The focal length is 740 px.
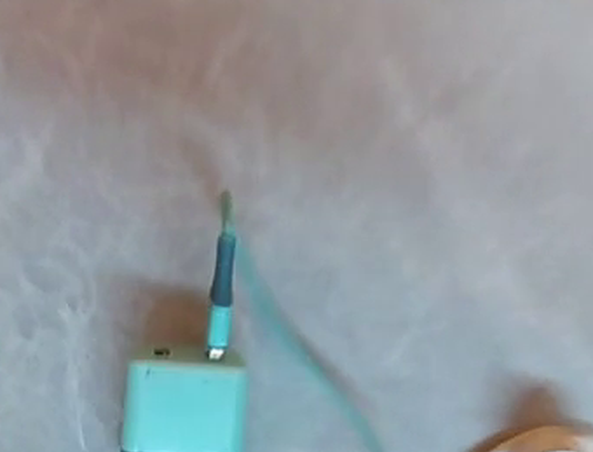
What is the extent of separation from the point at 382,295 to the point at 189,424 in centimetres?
10.0

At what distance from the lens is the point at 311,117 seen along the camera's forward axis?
1.018ft

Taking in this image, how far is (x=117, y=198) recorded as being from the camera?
28.4 centimetres

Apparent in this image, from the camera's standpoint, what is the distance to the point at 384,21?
1.091 feet

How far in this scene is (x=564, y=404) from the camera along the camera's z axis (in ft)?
0.98

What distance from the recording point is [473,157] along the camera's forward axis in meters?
0.32

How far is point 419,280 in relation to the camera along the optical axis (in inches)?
11.83

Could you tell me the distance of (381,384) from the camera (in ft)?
0.94

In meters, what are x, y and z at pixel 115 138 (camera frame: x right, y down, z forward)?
(-0.072, -0.036, 0.291)

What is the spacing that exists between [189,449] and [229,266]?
7.1 cm

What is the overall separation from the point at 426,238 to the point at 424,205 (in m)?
0.01

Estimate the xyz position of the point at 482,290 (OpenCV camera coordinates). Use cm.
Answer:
(8.0, 2.5, 30.5)

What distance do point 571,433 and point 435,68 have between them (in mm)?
172

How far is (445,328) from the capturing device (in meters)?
0.30

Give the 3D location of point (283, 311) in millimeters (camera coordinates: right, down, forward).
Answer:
(-5, 33, 285)

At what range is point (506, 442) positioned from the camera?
0.29 metres
